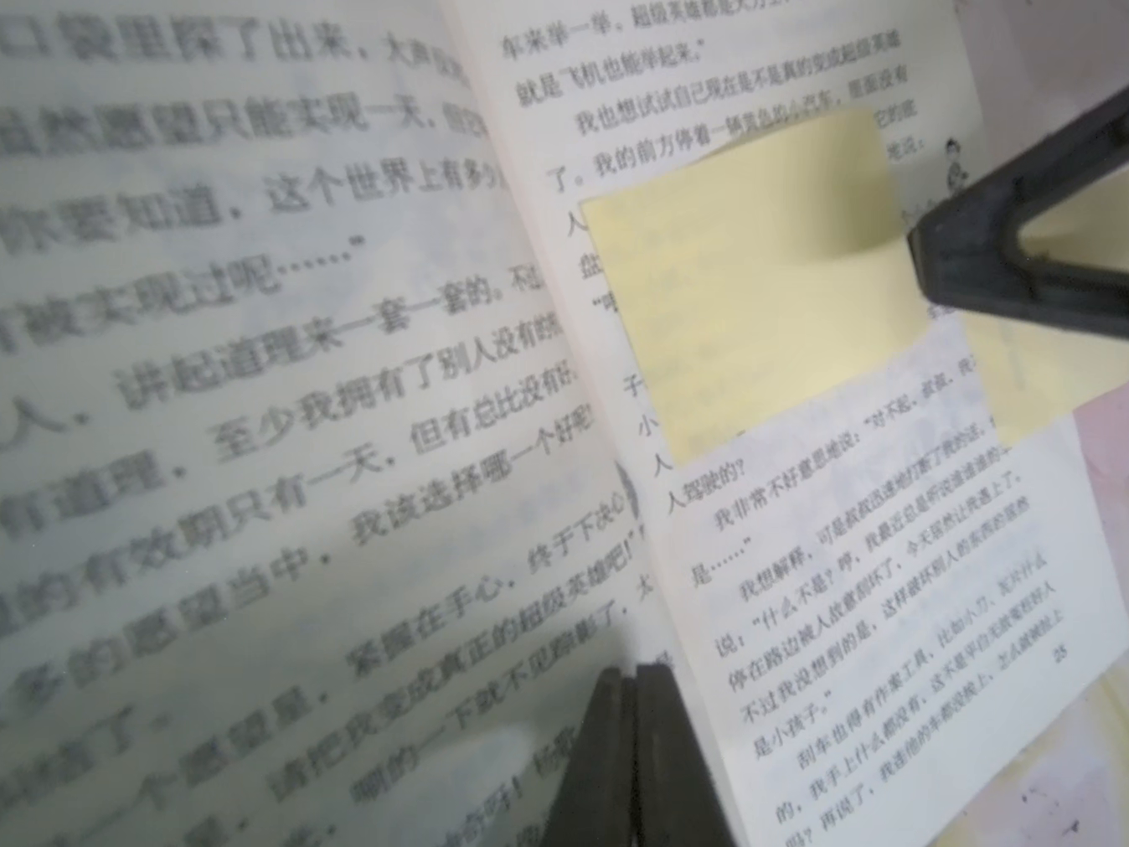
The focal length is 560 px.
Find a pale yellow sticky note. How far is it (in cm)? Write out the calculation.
Pixel: (754, 250)
Edge pixels: (722, 150), (812, 395)
Size in pixels = √((812 − 722)² + (395 − 150)²) = 261 px
Actual size ≈ 5.2 cm
Distance from the camera = focal length × actual size ÷ size in pixels = 560 × 5.2 ÷ 261 = 11.2 cm
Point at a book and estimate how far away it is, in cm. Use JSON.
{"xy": [273, 508], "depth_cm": 7.1}
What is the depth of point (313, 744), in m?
0.073
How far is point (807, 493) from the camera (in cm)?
11.9
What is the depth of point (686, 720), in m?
0.080
